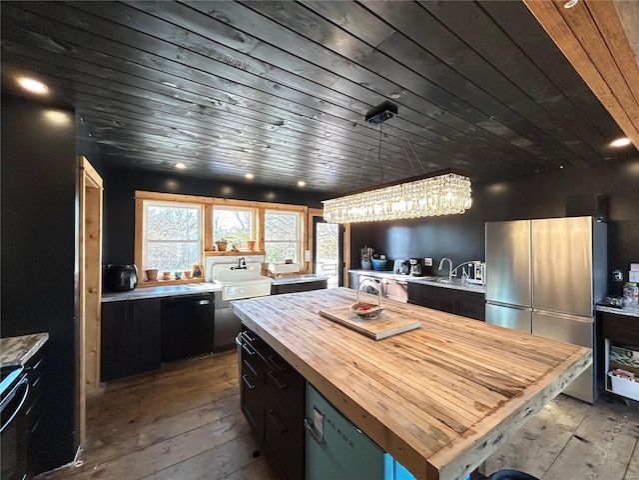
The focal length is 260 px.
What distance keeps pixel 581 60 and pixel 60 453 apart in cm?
365

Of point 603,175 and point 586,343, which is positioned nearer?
point 586,343

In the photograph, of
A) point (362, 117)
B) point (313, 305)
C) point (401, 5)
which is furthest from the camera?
point (313, 305)

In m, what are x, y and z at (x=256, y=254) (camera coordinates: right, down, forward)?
(-1.06, 0.24, 4.43)

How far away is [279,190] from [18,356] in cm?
376

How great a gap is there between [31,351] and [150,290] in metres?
1.94

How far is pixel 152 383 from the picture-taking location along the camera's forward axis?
2.88m

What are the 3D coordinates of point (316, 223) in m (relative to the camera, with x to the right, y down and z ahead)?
(-0.07, -0.33, 5.31)

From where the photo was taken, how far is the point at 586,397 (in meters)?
2.56

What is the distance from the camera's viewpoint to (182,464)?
1.80 metres

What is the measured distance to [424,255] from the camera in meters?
4.89

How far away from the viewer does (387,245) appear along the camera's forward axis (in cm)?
562

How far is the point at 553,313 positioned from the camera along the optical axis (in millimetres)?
2758

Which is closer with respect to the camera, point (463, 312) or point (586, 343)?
point (586, 343)

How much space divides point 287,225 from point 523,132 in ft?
12.0

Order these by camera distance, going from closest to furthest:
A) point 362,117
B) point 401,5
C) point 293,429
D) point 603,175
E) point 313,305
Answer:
point 401,5 < point 293,429 < point 362,117 < point 313,305 < point 603,175

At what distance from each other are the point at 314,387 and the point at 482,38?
5.93ft

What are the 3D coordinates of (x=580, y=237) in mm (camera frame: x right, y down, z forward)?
(2577, -25, 2609)

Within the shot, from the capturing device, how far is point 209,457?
6.13ft

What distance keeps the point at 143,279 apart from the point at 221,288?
41.3 inches

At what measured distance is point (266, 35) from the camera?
1176 mm

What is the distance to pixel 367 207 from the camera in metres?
2.30

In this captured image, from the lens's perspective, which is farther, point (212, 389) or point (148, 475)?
point (212, 389)
